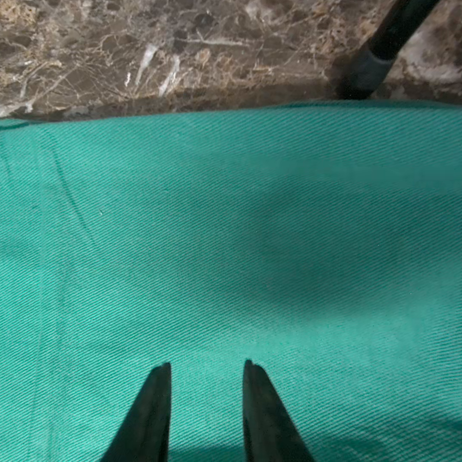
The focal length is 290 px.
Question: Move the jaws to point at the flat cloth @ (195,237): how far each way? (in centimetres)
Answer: Left: 0.5 cm, then up: 0.6 cm

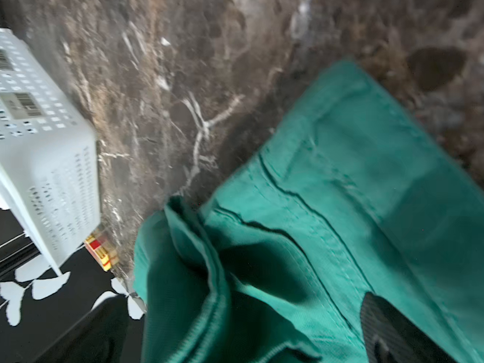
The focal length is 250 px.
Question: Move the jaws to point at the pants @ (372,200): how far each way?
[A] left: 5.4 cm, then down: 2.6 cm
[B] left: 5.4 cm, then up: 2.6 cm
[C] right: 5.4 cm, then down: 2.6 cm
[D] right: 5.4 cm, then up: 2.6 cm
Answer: [D]

